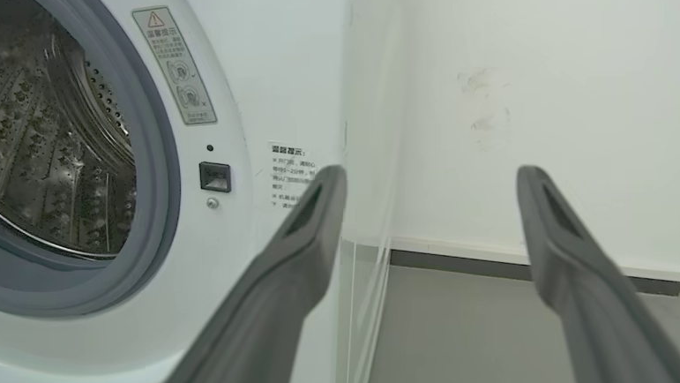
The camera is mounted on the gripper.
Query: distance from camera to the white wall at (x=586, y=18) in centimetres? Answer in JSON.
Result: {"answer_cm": 76}
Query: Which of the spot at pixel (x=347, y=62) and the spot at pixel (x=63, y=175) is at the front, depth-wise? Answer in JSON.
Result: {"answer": "spot at pixel (x=347, y=62)"}
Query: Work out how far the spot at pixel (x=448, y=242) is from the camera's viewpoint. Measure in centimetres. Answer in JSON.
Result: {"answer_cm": 105}
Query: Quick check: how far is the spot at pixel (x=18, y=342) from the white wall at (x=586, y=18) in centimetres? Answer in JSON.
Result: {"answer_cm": 97}
